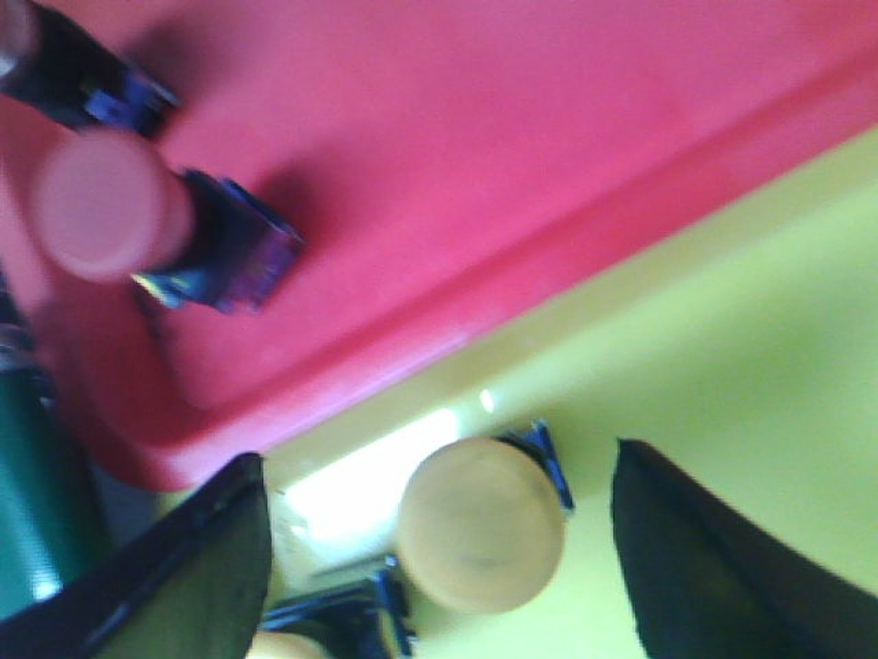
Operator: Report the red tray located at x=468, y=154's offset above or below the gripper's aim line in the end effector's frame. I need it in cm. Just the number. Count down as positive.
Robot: -4
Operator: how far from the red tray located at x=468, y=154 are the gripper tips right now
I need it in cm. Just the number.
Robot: 14
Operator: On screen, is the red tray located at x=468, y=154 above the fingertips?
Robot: yes
